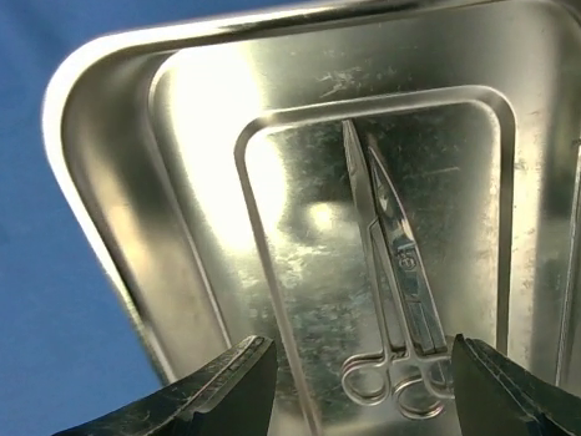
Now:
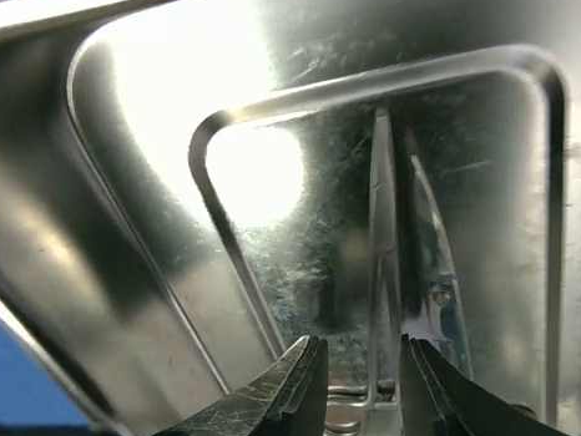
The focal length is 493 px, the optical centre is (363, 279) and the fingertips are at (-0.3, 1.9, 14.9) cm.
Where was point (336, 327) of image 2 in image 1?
[331, 297]
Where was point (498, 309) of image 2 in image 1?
[460, 288]
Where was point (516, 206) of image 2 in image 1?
[477, 203]
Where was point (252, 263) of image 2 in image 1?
[271, 239]
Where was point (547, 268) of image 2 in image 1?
[499, 255]
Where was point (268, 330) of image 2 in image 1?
[275, 297]
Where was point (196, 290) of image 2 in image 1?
[220, 261]
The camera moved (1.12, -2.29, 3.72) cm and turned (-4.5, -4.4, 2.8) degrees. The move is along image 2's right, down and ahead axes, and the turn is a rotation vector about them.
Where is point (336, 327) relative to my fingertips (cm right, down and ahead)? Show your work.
Same point in image 1: (331, 297)
Lens distortion: small
Without the rotation = (331, 297) rotated by (4.5, 4.4, -2.8) degrees = (369, 259)
Disparity in y = 259 - 327 = -68 px
Pixels from centre = 259 - 279 = -20 px
Depth = (focal length * move down - pixels from centre * move ahead) / disparity = (493 * (-2.29) - (-20) * 3.72) / (-68) = (-1128.97 - (-74.4)) / (-68) = -1054.57 / (-68) = 15.5 cm
Right of the camera = (x - centre x) * depth / focal length = (336 - 363) * 15.5 / 493 = -0.8 cm
Down from the camera = (y - centre y) * depth / focal length = (327 - 279) * 15.5 / 493 = 1.5 cm
From the fingertips = (right, down, depth) - fingertips = (-0.8, 1.5, 15.5) - (-0.3, 1.9, 14.9) = (-0.5, -0.4, 0.6) cm
Between the fingers? maybe
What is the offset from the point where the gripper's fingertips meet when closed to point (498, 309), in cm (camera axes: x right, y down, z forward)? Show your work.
Same point in image 1: (460, 288)
Lens distortion: small
Without the rotation = (460, 288) rotated by (4.5, 4.4, -2.8) degrees = (500, 243)
Disparity in y = 243 - 309 = -66 px
Pixels from centre = 243 - 279 = -36 px
Depth = (focal length * move down - pixels from centre * move ahead) / disparity = (493 * (-2.29) - (-36) * 3.72) / (-66) = (-1128.97 - (-133.92)) / (-66) = -995.05 / (-66) = 15.1 cm
Right of the camera = (x - centre x) * depth / focal length = (498 - 363) * 15.1 / 493 = 4.1 cm
Down from the camera = (y - centre y) * depth / focal length = (309 - 279) * 15.1 / 493 = 0.9 cm
From the fingertips = (right, down, depth) - fingertips = (4.1, 0.9, 15.1) - (-0.3, 1.9, 14.9) = (4.4, -1.0, 0.2) cm
Between the fingers? maybe
